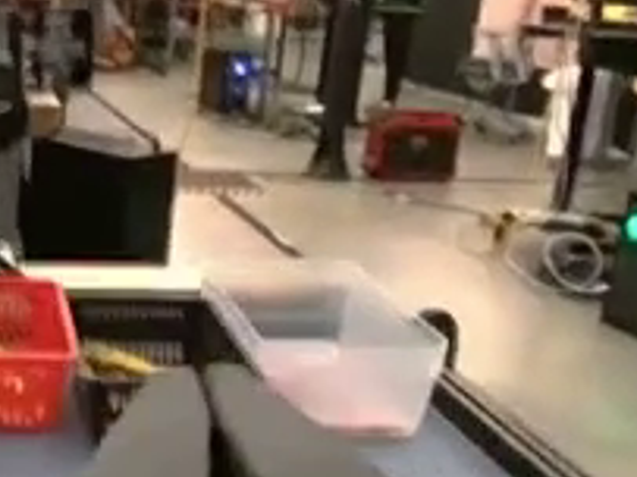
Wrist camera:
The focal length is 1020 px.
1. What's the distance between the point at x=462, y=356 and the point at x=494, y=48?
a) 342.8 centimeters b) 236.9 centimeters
b
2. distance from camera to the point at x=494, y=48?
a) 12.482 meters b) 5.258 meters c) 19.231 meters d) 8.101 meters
b
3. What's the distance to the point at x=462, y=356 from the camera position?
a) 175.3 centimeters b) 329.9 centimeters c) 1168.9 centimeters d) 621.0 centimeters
b
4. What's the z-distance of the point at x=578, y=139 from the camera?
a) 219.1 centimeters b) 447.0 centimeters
b
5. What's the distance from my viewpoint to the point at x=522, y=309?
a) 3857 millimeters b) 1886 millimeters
a
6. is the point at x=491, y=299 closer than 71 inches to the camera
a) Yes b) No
b
